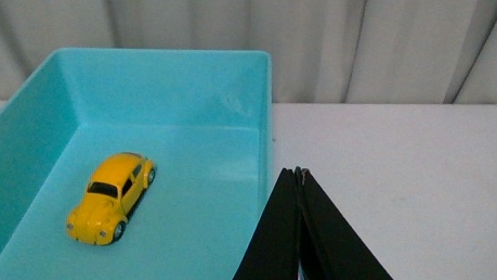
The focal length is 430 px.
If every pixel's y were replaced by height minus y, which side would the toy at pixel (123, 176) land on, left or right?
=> left
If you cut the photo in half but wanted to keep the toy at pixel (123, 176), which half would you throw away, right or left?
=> right
